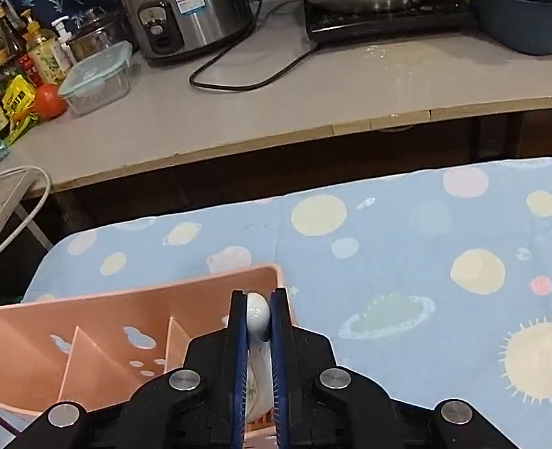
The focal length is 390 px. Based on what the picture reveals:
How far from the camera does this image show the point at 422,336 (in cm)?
26.7

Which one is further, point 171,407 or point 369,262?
point 369,262

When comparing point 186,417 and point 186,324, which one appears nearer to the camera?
point 186,417

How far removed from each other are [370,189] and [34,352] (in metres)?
0.332

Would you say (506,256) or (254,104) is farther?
(254,104)

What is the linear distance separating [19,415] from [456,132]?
2.079 feet

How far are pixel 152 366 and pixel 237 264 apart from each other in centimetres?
15.8

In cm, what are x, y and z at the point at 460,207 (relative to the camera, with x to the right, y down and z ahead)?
(17.4, -1.4, 34.0)

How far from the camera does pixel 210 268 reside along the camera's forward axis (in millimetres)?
374

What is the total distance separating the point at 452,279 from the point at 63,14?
1169mm

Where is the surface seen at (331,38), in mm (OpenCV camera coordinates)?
(90, -292, 563)

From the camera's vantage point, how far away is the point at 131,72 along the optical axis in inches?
29.97

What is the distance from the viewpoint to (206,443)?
0.063m

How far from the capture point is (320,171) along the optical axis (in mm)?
559

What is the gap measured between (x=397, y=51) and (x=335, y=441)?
58.0 centimetres

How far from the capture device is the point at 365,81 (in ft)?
1.592

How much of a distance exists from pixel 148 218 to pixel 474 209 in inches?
14.26

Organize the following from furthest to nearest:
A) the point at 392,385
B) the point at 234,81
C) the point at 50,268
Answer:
the point at 234,81, the point at 50,268, the point at 392,385

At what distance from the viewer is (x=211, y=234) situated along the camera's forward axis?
16.03 inches

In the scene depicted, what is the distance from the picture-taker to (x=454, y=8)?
508 mm

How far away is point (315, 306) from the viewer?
12.31 inches

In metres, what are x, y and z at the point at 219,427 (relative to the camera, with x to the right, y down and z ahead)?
(-0.010, 0.039, 0.067)

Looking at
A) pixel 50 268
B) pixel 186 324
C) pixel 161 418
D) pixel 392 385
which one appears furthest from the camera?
pixel 50 268
